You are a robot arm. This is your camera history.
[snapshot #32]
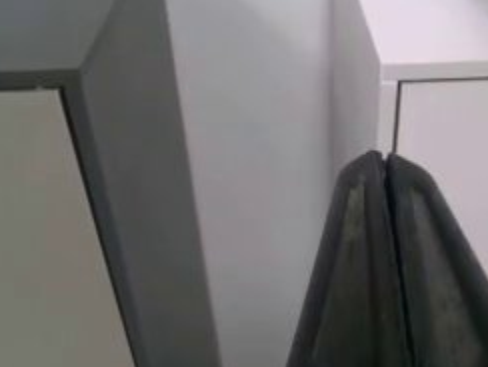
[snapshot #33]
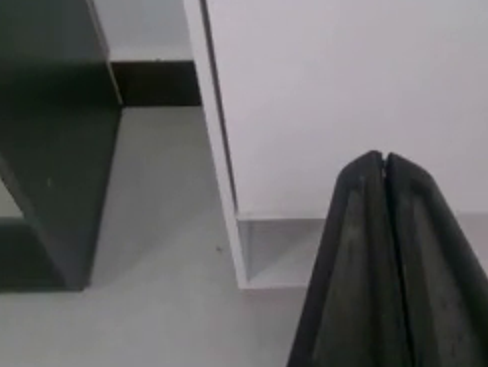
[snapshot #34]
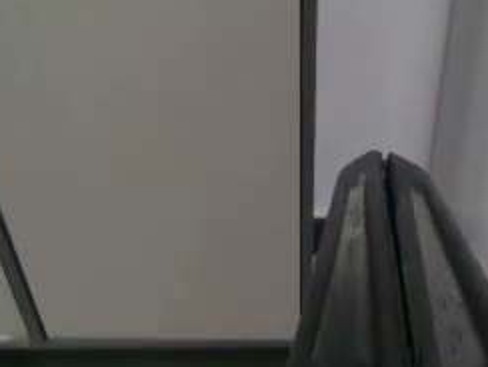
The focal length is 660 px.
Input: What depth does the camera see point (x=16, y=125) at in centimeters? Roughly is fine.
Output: 47 cm
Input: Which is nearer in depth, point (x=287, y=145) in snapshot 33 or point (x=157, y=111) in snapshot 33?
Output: point (x=287, y=145) in snapshot 33
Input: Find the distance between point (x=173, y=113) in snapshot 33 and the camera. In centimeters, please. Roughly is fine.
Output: 78 cm
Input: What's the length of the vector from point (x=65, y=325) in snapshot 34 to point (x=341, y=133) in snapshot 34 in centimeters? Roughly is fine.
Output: 37 cm
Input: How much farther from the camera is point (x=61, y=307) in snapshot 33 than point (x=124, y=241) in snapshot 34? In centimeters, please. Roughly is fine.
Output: 12 cm
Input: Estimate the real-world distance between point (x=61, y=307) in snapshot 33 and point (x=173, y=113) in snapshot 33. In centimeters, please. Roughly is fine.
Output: 25 cm
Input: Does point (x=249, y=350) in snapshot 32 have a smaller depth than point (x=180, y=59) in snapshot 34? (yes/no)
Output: no
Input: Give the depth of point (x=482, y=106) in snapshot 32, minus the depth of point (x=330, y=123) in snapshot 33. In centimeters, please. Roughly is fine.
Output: -13 cm
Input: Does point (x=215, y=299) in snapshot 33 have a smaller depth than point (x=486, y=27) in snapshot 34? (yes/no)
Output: no
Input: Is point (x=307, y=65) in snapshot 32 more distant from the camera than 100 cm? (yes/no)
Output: no
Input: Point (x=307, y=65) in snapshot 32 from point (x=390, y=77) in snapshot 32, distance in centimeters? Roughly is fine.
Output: 28 cm
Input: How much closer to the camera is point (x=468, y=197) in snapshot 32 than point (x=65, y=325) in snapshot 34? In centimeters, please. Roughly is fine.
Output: 24 cm
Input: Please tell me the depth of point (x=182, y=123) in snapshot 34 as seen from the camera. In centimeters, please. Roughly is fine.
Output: 46 cm
